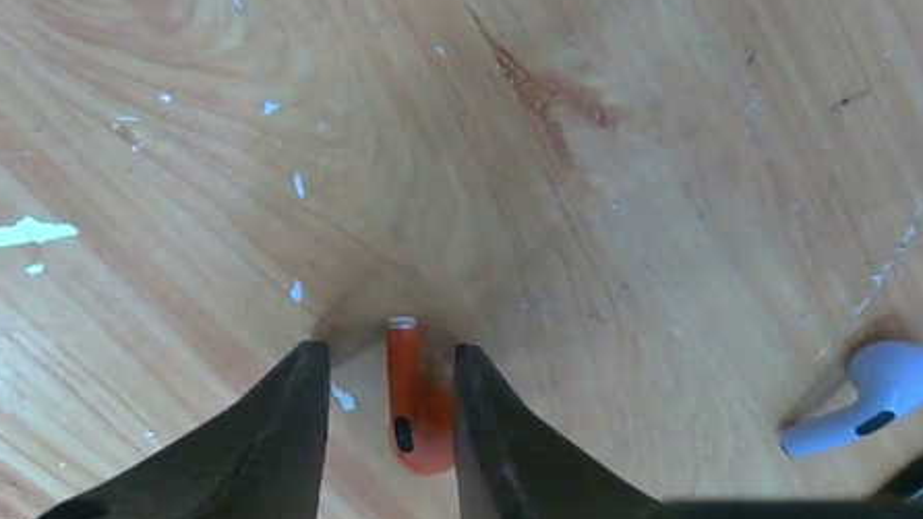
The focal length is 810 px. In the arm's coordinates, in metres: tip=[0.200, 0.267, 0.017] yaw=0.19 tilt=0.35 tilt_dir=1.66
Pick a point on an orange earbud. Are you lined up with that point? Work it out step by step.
Orange earbud: at (423, 408)
Going straight down, the gripper lands at: (389, 362)
Error right in the picture ≈ 0.006 m
Error up in the picture ≈ -0.010 m
Picture right, in the arm's axes = (cos(yaw), sin(yaw)) = (cos(0.19), sin(0.19)) = (0.982, 0.189)
Picture up, in the arm's axes = (-sin(yaw), cos(yaw)) = (-0.189, 0.982)
Move = error right × picture right + error up × picture up = 0.006 × (0.982, 0.189) + (-0.010) × (-0.189, 0.982) = (0.008, -0.009) m
New position = tip + move = (0.200, 0.267) + (0.008, -0.009) = (0.208, 0.258) m
Length of the move = √(0.008² + (-0.009)²) = 0.012 m
Lined up (within 0.02 m)? 0.012 < 0.02, so yes
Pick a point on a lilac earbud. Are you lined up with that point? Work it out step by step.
Lilac earbud: at (897, 377)
Going straight down, the gripper lands at: (389, 362)
Error right in the picture ≈ 0.092 m
Error up in the picture ≈ 0.002 m
Picture right, in the arm's axes = (cos(yaw), sin(yaw)) = (cos(0.19), sin(0.19)) = (0.982, 0.189)
Picture up, in the arm's axes = (-sin(yaw), cos(yaw)) = (-0.189, 0.982)
Move = error right × picture right + error up × picture up = 0.092 × (0.982, 0.189) + 0.002 × (-0.189, 0.982) = (0.090, 0.019) m
New position = tip + move = (0.200, 0.267) + (0.090, 0.019) = (0.290, 0.286) m
Length of the move = √(0.090² + 0.019²) = 0.092 m
Lined up (within 0.02 m)? 0.092 ≥ 0.02, so no
